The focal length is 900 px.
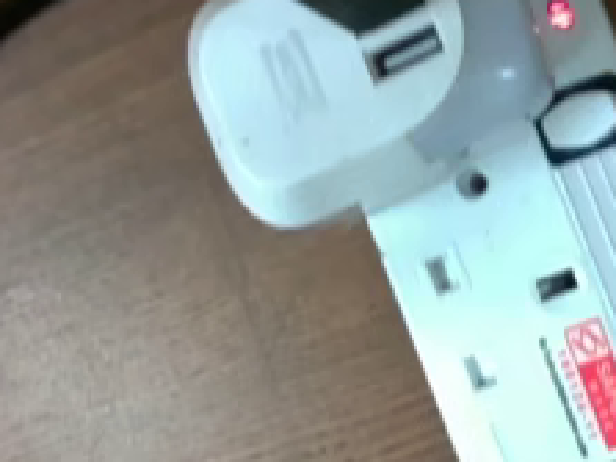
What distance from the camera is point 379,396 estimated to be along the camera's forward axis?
22.7 centimetres

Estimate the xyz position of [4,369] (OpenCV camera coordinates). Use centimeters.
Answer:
(-8.3, 3.9, 27.4)

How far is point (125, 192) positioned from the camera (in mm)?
257

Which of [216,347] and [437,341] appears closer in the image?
[437,341]

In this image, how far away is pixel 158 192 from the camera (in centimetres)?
25.2

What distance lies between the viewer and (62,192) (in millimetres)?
265

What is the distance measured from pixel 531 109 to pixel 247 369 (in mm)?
110

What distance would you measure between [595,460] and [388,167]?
76mm

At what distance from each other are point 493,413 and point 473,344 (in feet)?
0.051

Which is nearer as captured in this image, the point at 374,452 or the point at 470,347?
the point at 470,347

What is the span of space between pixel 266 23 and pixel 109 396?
128 millimetres

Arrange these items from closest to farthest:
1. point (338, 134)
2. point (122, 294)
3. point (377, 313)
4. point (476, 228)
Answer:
point (338, 134)
point (476, 228)
point (377, 313)
point (122, 294)

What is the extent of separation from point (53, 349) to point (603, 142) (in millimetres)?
164

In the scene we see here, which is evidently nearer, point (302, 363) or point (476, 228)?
point (476, 228)

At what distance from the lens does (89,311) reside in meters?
0.262

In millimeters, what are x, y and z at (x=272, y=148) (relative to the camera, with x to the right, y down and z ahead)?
(-6, -16, 176)

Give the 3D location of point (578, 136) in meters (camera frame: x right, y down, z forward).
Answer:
(0.057, -0.020, 0.183)

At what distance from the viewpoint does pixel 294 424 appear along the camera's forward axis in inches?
9.33

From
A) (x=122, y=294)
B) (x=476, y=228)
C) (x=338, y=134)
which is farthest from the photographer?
(x=122, y=294)

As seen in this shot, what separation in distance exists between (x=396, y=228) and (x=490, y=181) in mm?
24

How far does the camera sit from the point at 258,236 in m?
0.240

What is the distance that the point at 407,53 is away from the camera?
6.49 inches

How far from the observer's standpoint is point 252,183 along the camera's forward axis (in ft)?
0.592
